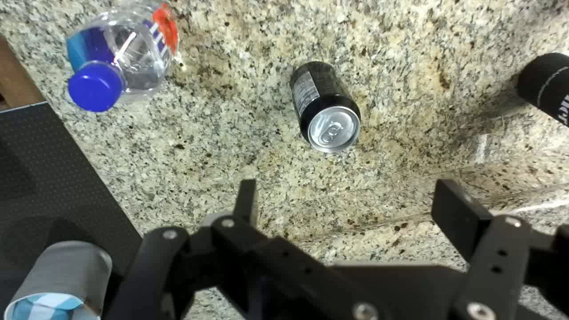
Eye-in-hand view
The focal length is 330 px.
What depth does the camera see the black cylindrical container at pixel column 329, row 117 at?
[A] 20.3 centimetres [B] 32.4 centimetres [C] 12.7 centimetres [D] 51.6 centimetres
[B] 32.4 centimetres
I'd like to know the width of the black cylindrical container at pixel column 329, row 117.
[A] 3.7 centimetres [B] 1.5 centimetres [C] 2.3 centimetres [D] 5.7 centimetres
[D] 5.7 centimetres
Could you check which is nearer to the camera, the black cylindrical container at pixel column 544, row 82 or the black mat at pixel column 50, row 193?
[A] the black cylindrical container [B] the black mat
[A] the black cylindrical container
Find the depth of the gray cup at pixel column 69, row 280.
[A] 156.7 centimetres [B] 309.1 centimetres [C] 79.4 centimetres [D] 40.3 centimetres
[A] 156.7 centimetres
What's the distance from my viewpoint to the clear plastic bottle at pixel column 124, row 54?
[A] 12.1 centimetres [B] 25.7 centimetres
[B] 25.7 centimetres
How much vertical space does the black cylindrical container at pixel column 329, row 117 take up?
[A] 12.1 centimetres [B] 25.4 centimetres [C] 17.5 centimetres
[A] 12.1 centimetres
